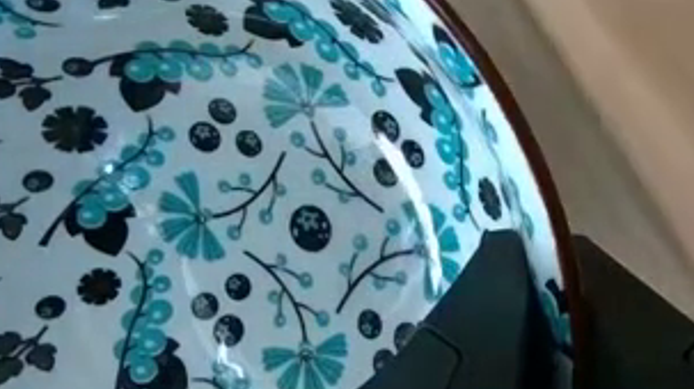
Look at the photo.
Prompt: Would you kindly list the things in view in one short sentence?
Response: In view are a floral bowl with a brown rim, dark gripper fingers, and a plain beige-grey surface.

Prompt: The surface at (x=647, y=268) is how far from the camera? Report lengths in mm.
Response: Around 275 mm.

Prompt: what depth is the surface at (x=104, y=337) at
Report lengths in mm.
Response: Around 178 mm.

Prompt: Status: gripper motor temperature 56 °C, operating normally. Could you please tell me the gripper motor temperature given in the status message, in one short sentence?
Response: The gripper motor temperature is 56 °C.

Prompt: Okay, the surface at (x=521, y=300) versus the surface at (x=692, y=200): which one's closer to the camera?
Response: The surface at (x=521, y=300).

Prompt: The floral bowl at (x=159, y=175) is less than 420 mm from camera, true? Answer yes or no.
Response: Yes.

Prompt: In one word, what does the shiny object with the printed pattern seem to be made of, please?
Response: Ceramic

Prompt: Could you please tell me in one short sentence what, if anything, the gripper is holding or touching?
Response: The gripper appears to be gripping the rim of a patterned bowl.

